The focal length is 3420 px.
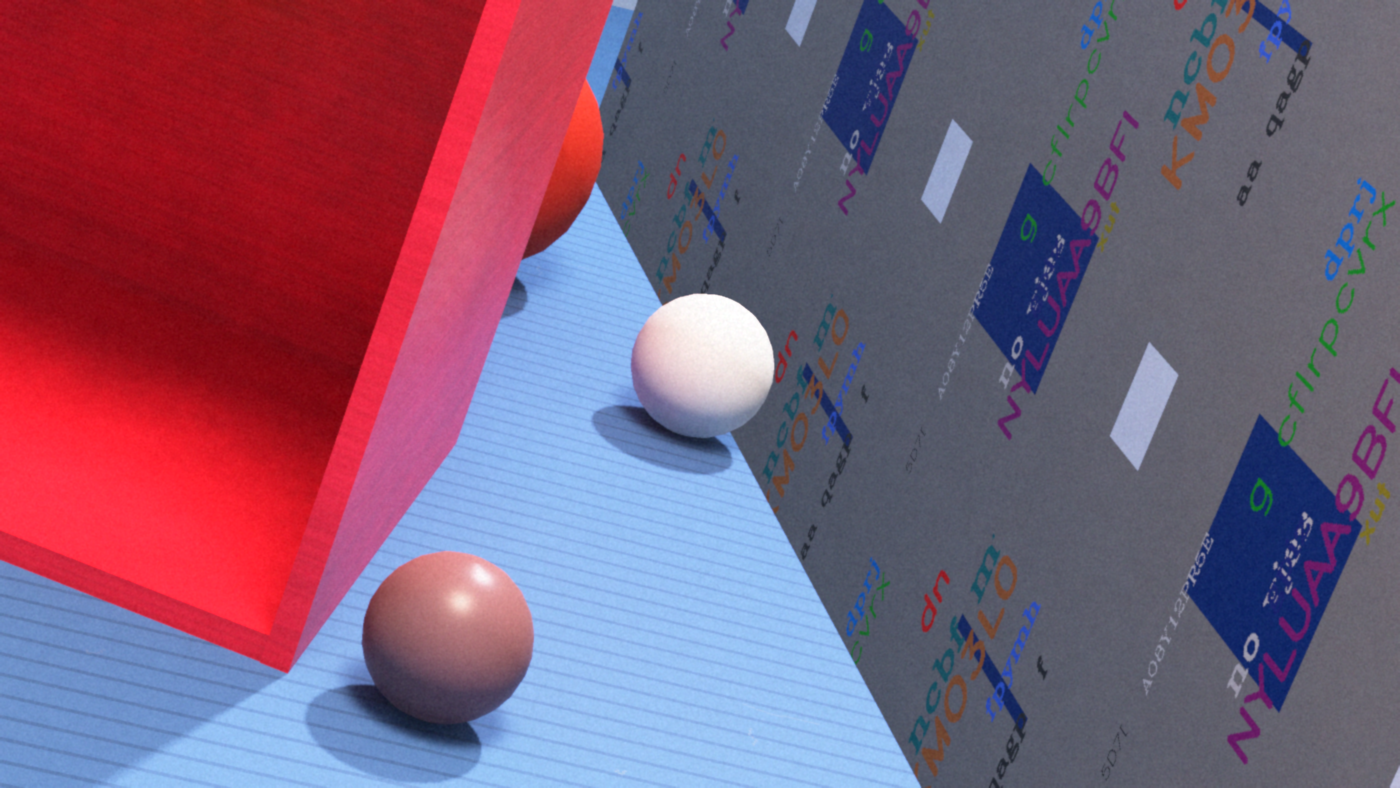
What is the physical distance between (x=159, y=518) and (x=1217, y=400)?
671mm

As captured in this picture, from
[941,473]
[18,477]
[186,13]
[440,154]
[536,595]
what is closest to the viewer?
[440,154]

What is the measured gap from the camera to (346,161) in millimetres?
866

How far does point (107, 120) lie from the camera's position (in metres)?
0.872

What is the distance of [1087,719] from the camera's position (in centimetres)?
137.8

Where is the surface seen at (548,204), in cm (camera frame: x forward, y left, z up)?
(99.6, 4.4, 5.5)

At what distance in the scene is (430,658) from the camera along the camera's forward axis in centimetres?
70.0

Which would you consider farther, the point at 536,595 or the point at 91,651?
the point at 536,595

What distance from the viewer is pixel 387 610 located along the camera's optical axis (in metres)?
0.705

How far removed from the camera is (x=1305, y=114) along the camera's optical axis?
1332 millimetres

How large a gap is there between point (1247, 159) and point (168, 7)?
619mm

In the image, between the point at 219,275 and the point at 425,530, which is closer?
the point at 425,530

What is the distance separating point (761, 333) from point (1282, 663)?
14.65 inches

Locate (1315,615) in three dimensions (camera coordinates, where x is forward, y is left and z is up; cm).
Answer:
(122.5, -22.1, -7.9)

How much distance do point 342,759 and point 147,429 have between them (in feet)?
0.462

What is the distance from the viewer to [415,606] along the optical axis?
0.702 m

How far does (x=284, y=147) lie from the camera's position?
0.868m
